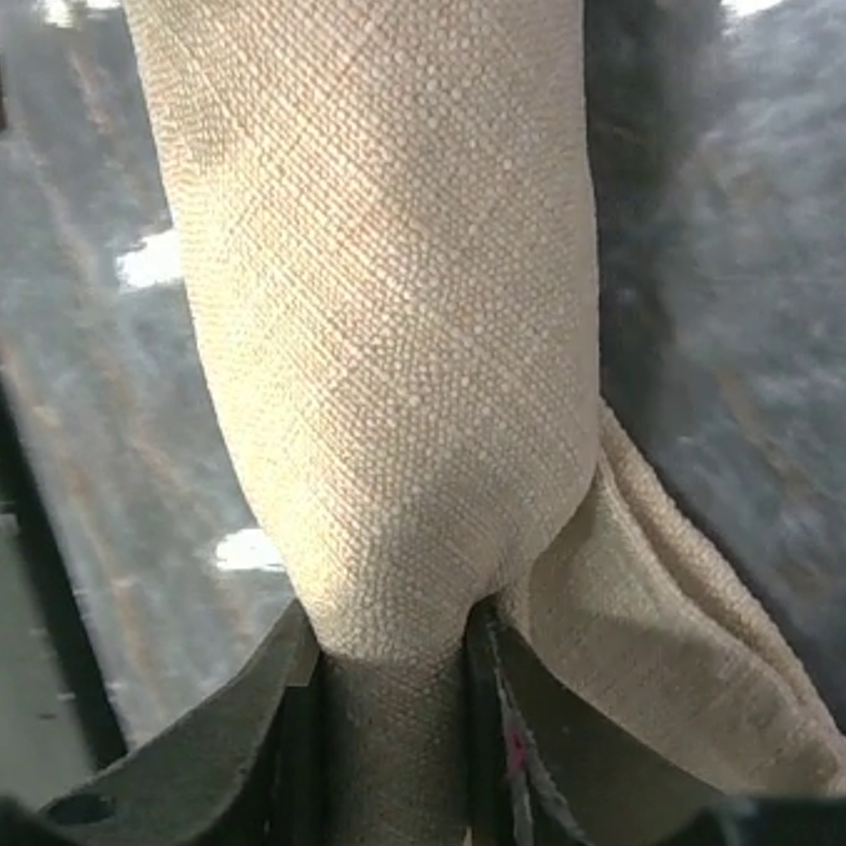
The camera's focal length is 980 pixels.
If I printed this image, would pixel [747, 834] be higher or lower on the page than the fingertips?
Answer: In the image, pixel [747, 834] appears lower than the fingertips.
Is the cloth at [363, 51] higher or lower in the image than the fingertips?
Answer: The cloth at [363, 51] is higher in the image.
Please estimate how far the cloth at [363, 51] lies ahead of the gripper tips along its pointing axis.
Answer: 1.9 cm along the approach axis.
